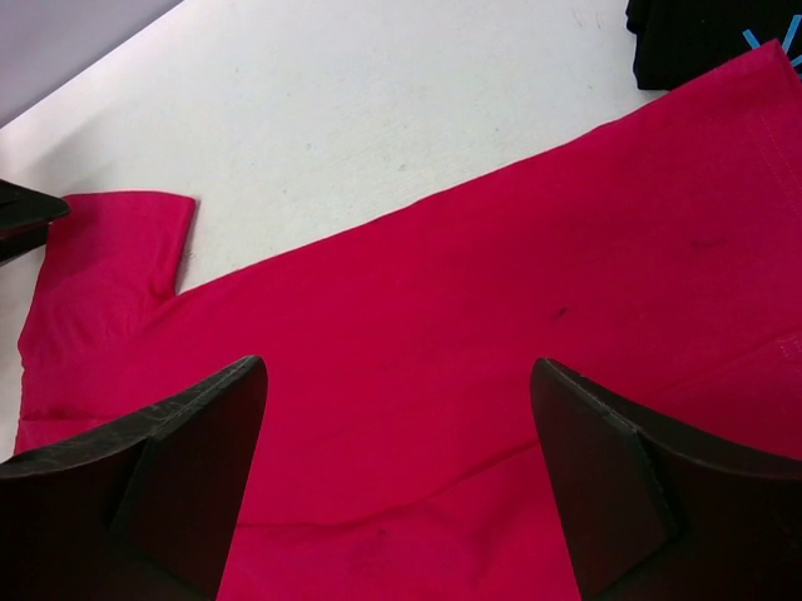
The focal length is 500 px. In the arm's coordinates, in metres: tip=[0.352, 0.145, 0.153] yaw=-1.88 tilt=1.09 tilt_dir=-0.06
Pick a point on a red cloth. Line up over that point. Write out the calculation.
Red cloth: pixel (630, 256)
Going straight down, the gripper lands at: (505, 371)
Gap right in the image ≈ 0.070 m
Gap up in the image ≈ 0.061 m
Image right, in the arm's axes = (cos(yaw), sin(yaw)) = (cos(-1.88), sin(-1.88)) = (-0.304, -0.953)
Image up, in the arm's axes = (-sin(yaw), cos(yaw)) = (0.953, -0.304)
Move = gap right · image right + gap up · image up = 0.070 · (-0.304, -0.953) + 0.061 · (0.953, -0.304) = (0.037, -0.085) m
Goal = tip + move = (0.352, 0.145) + (0.037, -0.085) = (0.389, 0.060) m
Length of the move = √(0.037² + (-0.085)²) = 0.093 m
Already lined up (within 0.02 m)? 0.093 ≥ 0.02, so no
